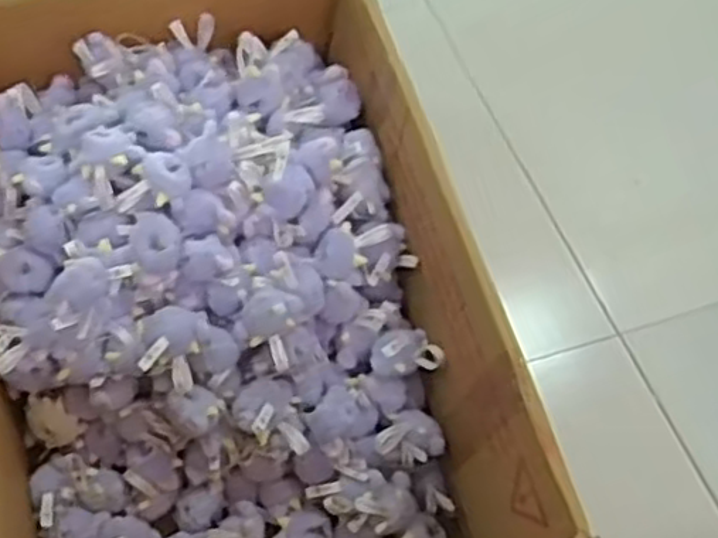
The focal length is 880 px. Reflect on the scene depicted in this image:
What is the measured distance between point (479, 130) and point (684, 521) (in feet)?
1.80

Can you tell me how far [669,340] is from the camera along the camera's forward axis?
1.08 m

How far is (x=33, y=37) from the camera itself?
95.8 cm

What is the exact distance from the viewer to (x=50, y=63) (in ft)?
3.23

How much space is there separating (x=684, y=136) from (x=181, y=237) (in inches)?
42.64

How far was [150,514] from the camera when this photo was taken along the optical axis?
0.88 m

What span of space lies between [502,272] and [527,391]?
49.8 centimetres

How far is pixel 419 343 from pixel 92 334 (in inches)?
12.99

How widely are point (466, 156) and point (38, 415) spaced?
66.2 centimetres

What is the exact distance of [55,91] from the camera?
3.256ft

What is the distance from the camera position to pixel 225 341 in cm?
86.4

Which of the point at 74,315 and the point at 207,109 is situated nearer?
the point at 74,315

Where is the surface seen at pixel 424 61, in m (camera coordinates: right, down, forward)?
(0.081, -0.279, 1.255)

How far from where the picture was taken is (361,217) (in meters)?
0.95

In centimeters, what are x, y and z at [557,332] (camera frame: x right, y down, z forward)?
(25.0, 8.5, 118.7)

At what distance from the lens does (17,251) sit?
873 millimetres

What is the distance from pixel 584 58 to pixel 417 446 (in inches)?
42.99

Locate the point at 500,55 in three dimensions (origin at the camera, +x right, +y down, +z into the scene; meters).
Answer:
(0.269, -0.418, 1.861)

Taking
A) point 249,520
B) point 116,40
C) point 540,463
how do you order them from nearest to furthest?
point 540,463
point 249,520
point 116,40

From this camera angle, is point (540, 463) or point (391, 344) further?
point (391, 344)

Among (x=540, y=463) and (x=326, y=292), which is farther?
(x=326, y=292)

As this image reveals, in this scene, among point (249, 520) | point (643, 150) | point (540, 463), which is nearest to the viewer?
point (540, 463)

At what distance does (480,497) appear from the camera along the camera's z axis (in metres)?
0.85
